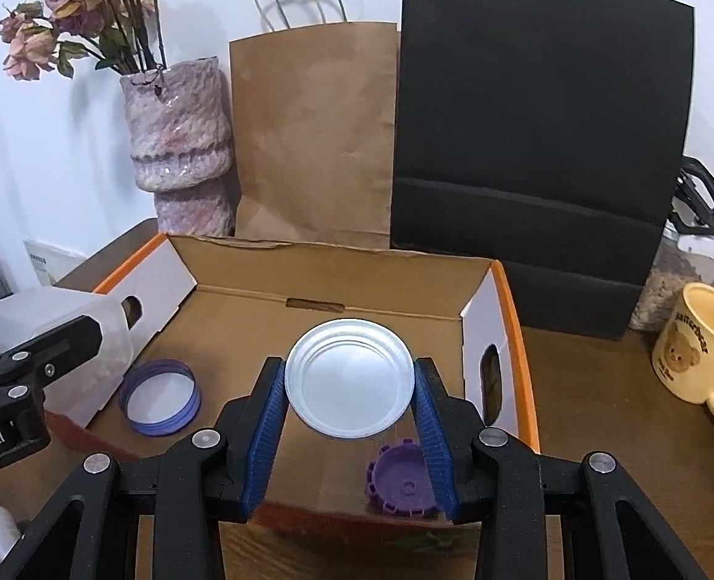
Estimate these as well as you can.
The z-distance from the camera to the point at [38, 253] is 83.1 cm.
Going straight from the point at [268, 347] to the point at [149, 279] covers 13.2 cm.
From the viewpoint of this photo, the point at [464, 27] is 22.6 cm away.
Looking through the camera, the point at [322, 149] is about 35.4 cm away.
When the point at [529, 347] and the point at [631, 407] are compared by distance to the camera, the closer is the point at [631, 407].
The distance of the point at [631, 407] from the point at [322, 149] is about 37.4 cm.
